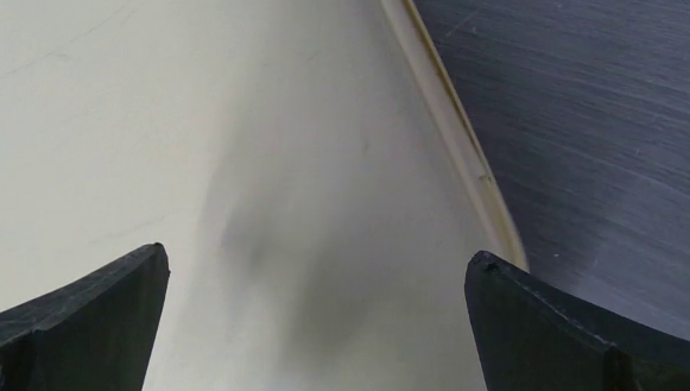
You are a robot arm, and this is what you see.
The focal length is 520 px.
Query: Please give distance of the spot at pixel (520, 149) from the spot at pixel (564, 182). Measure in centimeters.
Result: 3.6 centimeters.
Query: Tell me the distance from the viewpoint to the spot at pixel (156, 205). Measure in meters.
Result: 0.192 meters.
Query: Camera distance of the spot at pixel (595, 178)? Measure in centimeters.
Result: 33.2 centimeters.
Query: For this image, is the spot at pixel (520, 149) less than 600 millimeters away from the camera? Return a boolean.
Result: True
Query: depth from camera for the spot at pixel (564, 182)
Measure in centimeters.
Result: 34.0 centimeters.
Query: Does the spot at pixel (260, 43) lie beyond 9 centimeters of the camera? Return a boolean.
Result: True
